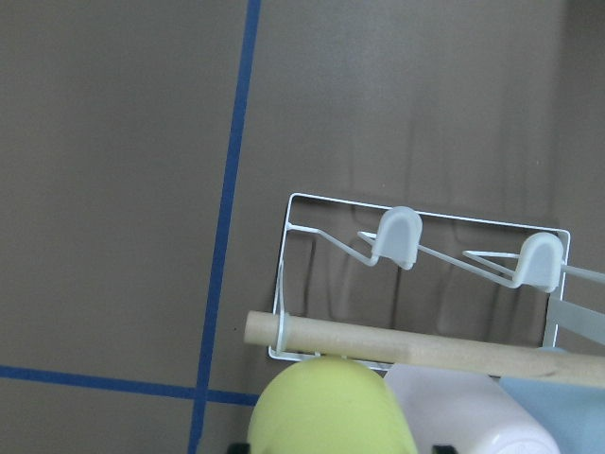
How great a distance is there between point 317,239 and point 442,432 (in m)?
0.17

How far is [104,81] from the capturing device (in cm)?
34.8

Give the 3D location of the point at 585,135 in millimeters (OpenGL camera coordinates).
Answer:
(235, 75, -363)

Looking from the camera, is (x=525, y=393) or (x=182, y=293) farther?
(x=182, y=293)

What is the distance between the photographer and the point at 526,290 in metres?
0.36

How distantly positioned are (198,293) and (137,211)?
83 mm

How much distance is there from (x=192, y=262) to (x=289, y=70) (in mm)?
174

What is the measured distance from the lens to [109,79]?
0.35 m

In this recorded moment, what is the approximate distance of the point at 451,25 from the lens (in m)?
0.36

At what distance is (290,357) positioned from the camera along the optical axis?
355 millimetres

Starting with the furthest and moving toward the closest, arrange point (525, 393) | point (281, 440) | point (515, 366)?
point (525, 393)
point (515, 366)
point (281, 440)

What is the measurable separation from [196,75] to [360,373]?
273 mm

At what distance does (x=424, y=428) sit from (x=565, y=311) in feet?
0.61

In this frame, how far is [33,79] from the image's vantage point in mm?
346

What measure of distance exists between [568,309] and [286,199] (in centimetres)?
23.6

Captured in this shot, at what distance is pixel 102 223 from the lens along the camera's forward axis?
1.152ft

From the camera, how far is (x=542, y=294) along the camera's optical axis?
363 millimetres

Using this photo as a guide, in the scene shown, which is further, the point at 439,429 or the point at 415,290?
the point at 415,290

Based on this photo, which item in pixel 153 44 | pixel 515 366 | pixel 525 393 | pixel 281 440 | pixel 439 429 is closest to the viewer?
pixel 281 440

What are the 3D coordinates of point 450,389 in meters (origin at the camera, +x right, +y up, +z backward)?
(0.080, -0.089, -0.237)

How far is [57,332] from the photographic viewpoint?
0.35 metres

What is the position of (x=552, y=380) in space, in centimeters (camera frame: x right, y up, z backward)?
(10.8, -6.7, -18.8)

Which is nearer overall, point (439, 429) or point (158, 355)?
point (439, 429)
